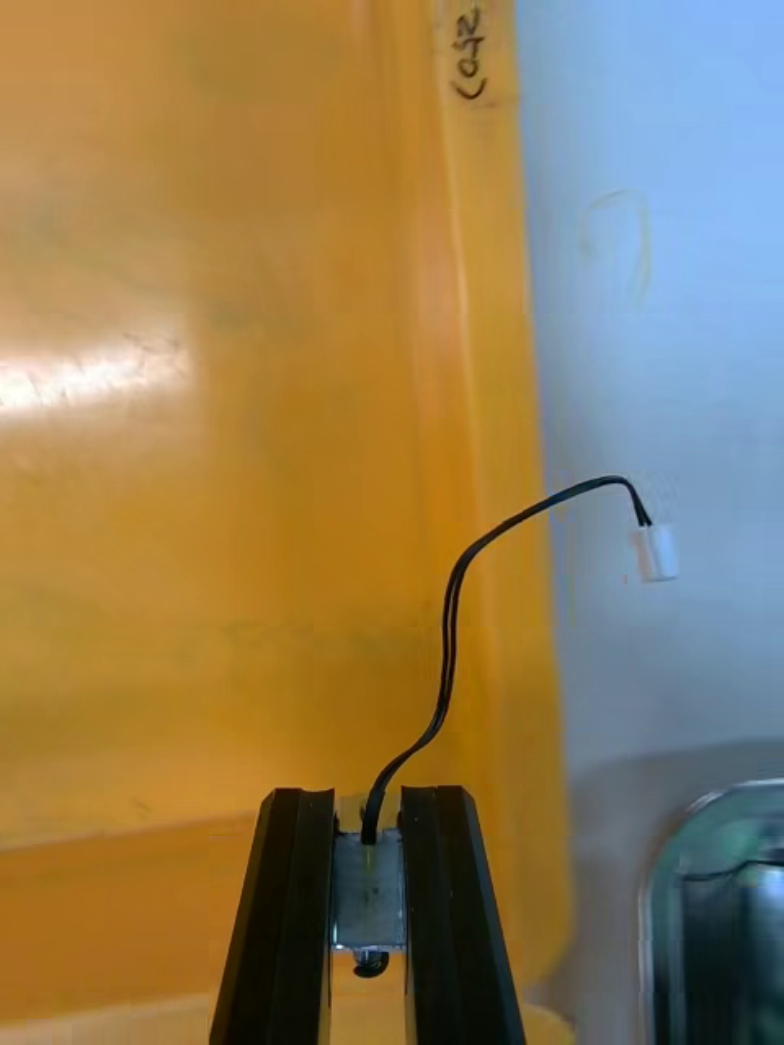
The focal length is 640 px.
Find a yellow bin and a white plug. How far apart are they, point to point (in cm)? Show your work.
Yellow bin: pixel (260, 346), depth ≈ 19.7 cm
White plug: pixel (657, 552), depth ≈ 22.0 cm
Gap in the image plane ≈ 14.7 cm
Depth gap = 22.0 - 19.7 = 2.3 cm
Distance = √(gap in the image plane² + depth gap²) = √(14.7² + 2.3²) = 14.9 cm
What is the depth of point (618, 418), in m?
0.211
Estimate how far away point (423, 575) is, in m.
0.213
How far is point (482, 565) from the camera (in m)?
0.147
